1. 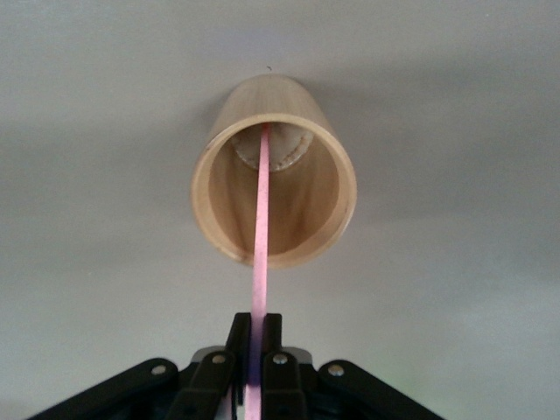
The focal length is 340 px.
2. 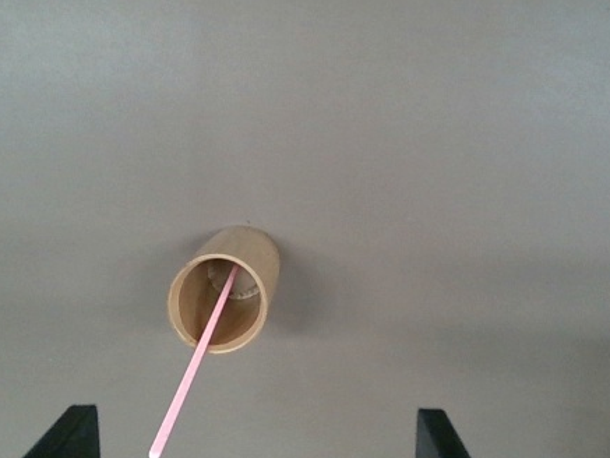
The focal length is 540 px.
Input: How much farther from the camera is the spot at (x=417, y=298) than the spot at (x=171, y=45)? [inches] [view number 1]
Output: approximately 5.3 in
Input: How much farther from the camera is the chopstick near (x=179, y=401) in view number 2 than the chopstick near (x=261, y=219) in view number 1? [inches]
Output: 7.6 in
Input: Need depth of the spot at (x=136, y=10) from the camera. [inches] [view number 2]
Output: approximately 19.7 in
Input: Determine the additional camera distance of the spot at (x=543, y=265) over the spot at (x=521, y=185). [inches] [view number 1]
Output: approximately 2.0 in
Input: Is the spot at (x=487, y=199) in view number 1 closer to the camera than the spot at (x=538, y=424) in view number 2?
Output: yes
